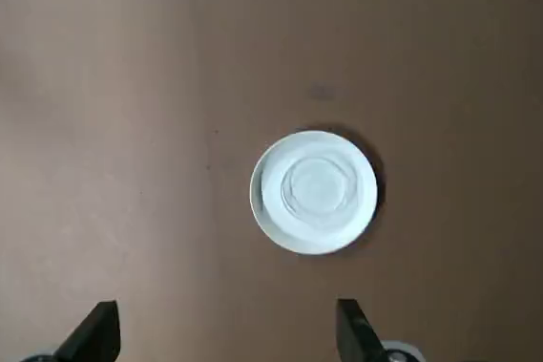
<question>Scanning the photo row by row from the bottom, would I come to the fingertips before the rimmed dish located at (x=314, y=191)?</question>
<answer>Yes.</answer>
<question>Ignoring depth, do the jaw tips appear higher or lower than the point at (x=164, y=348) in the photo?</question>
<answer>Higher.</answer>
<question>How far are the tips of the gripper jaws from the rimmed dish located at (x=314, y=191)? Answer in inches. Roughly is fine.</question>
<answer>16 inches.</answer>
